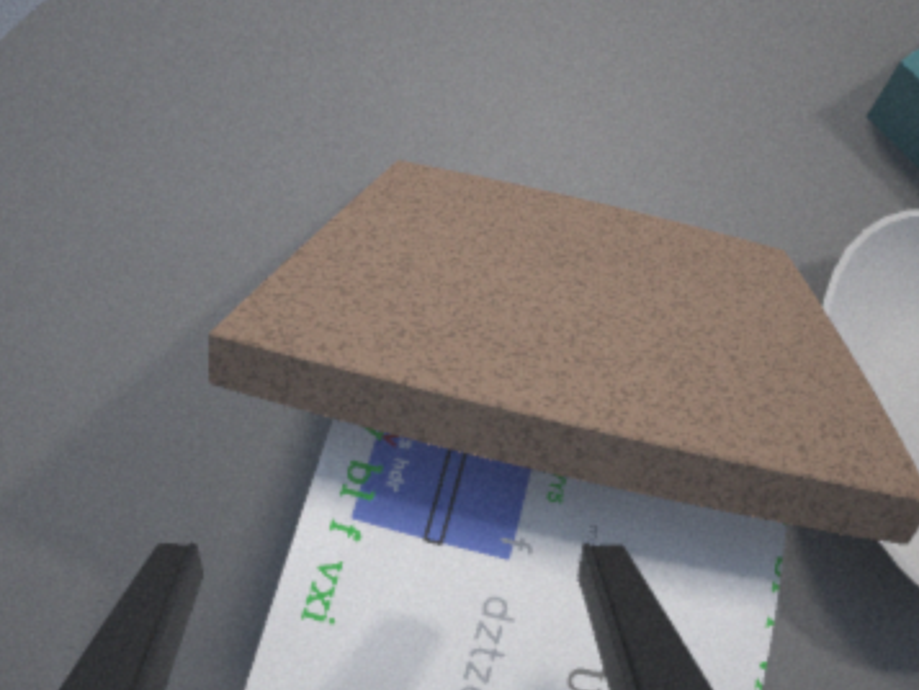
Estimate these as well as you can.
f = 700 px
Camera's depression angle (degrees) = 65 deg
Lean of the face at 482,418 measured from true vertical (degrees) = 37 deg
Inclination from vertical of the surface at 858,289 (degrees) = 47 deg
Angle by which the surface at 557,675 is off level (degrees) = 0 deg
